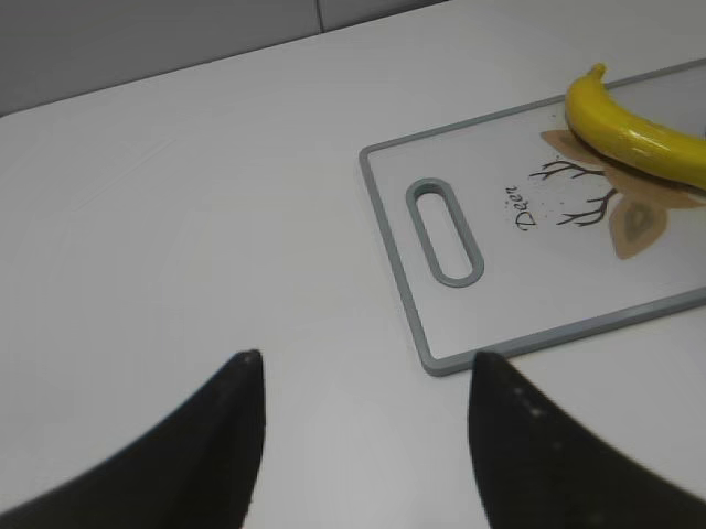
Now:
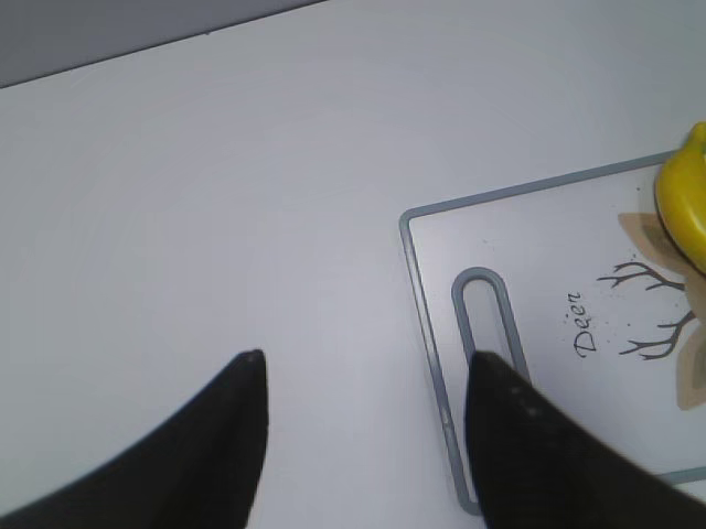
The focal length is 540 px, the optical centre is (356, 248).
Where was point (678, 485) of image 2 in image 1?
[636, 326]
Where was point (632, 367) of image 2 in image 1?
[570, 233]
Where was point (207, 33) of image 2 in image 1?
[210, 62]
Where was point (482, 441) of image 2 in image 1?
on the gripper
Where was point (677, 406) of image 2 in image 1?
[617, 257]
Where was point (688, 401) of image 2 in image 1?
[627, 252]
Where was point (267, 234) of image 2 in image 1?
[244, 179]
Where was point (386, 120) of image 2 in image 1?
[347, 99]
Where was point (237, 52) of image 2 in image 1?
[229, 72]
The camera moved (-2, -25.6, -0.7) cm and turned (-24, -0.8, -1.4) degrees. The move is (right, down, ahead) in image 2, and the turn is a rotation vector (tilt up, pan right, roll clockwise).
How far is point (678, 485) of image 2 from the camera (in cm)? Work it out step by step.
In image 1: (636, 326)
Lens distortion: small
Corrected for the turn = (636, 326) rotated by (24, 0.8, 1.4) degrees = (654, 102)
Shift in y = 102 - 485 = -383 px
Pixels from centre = 102 - 248 = -146 px
Depth = (focal length * move down - pixels from centre * move ahead) / shift = (540 * (-25.6) - (-146) * (-0.7)) / (-383) = (-13824 - 102.2) / (-383) = -13926.2 / (-383) = 36.4 cm
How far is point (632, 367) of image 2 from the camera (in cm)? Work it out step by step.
In image 1: (570, 233)
Lens distortion: small
Corrected for the turn = (570, 233) rotated by (24, 0.8, 1.4) degrees = (606, -5)
Shift in y = -5 - 367 = -372 px
Pixels from centre = -5 - 248 = -253 px
Depth = (focal length * move down - pixels from centre * move ahead) / shift = (540 * (-25.6) - (-253) * (-0.7)) / (-372) = (-13824 - 177.1) / (-372) = -14001.1 / (-372) = 37.6 cm
